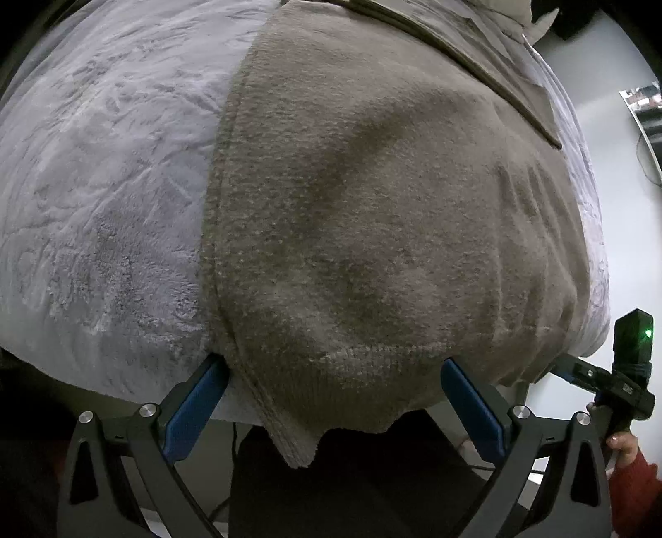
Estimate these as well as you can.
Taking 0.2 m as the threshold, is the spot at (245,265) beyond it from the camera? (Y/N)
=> N
